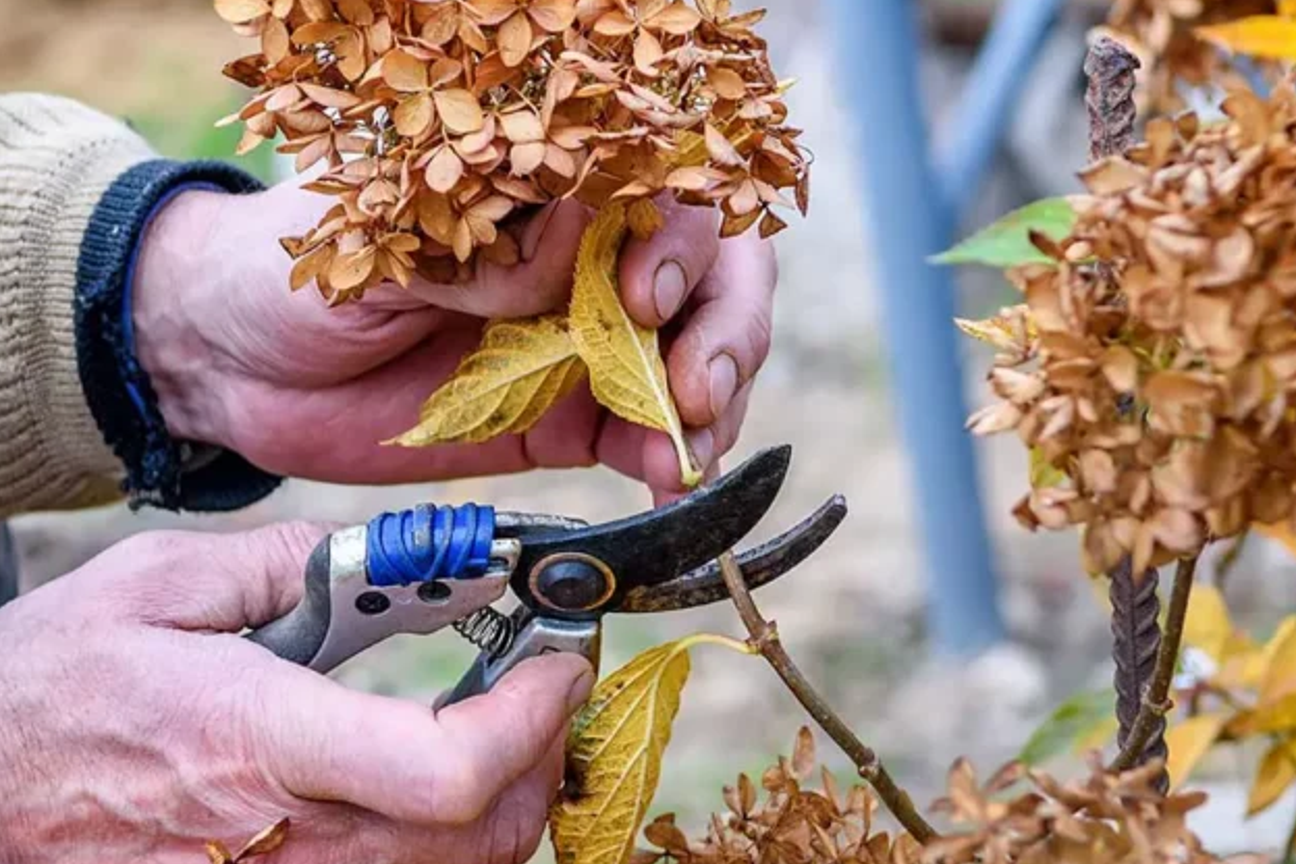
The width across the dark blue cuff at (121, 364) works out to 9.0 centimeters.
The longest side of the yellow-green leaf at (622, 341) is approximately 5.6 centimeters.
